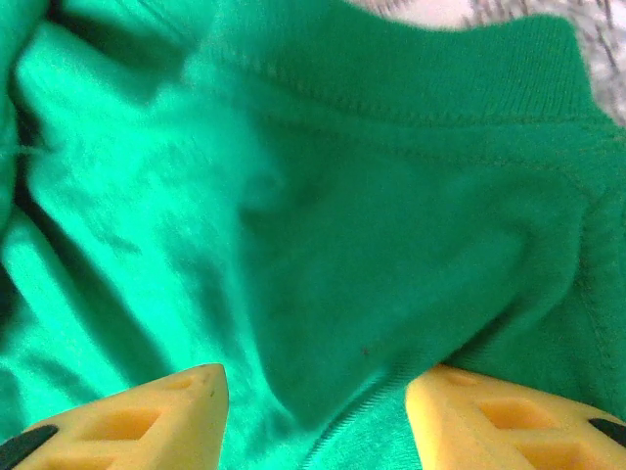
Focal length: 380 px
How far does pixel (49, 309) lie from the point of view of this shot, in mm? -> Approximately 141 millimeters.
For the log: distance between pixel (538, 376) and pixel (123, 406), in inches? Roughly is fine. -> roughly 3 inches
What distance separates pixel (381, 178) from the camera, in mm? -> 89 millimeters or so.
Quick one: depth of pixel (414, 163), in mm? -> The camera is 86 millimeters from pixel (414, 163).
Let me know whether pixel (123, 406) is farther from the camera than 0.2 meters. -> no
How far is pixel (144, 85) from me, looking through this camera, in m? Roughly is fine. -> I'd estimate 0.11 meters.
